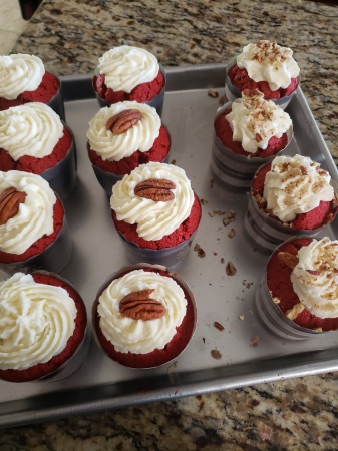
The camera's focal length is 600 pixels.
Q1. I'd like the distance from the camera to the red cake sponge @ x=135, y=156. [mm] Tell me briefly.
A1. 447 mm from the camera.

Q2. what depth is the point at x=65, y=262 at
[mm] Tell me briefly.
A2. Estimated at 453 mm.

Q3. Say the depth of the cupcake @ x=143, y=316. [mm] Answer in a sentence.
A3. Its depth is about 369 mm.

